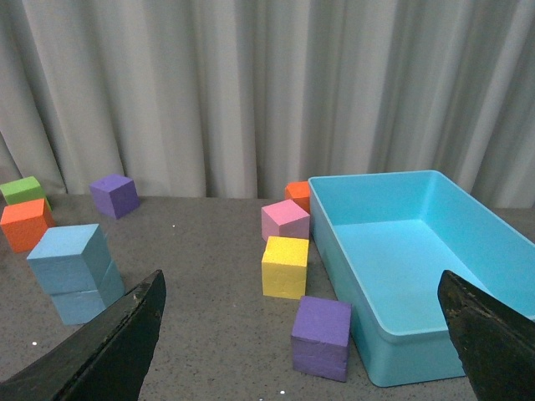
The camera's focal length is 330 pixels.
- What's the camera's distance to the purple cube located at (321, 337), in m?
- 0.339 m
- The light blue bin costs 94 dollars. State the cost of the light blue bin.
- The light blue bin costs 94 dollars.
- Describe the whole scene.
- Several colored cubes, including purple, yellow, pink, orange, green and blue ones, sit on a dark gray surface beside an empty light blue bin. A pale gray curtain hangs behind them. Two dark gripper fingers reach in from the lower left and lower right.
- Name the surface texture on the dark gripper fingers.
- Fine ridges
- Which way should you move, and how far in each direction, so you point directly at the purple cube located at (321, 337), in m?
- right: 0.046 m, then down: 0.218 m
